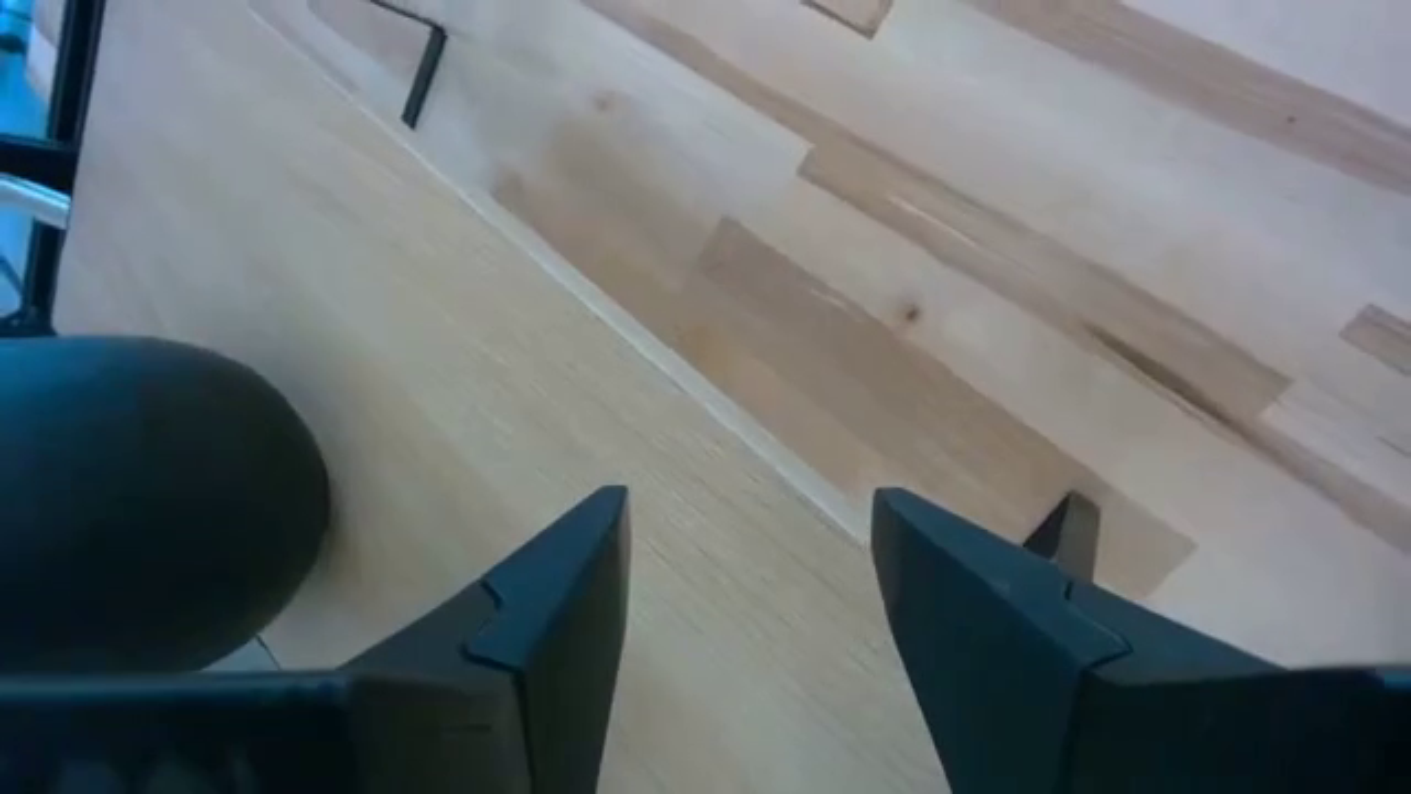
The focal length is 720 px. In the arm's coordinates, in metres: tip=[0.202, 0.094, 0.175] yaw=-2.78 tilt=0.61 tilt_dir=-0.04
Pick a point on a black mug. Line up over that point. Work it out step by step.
Black mug: at (133, 508)
Going straight down, the gripper lands at: (1003, 390)
Gap right in the picture ~ -0.160 m
Gap up in the picture ~ -0.019 m
Picture right, in the arm's axes = (cos(yaw), sin(yaw)) = (cos(-2.78), sin(-2.78)) = (-0.935, -0.354)
Picture up, in the arm's axes = (-sin(yaw), cos(yaw)) = (0.354, -0.935)
Move = gap right * picture right + gap up * picture up = -0.160 * (-0.935, -0.354) + (-0.019) * (0.354, -0.935) = (0.143, 0.074) m
New position = tip + move = (0.202, 0.094) + (0.143, 0.074) = (0.345, 0.168) m
Length of the move = sqrt(0.143**2 + 0.074**2) = 0.161 m
Lined up already (within 0.02 m)? 0.161 >= 0.02, so no
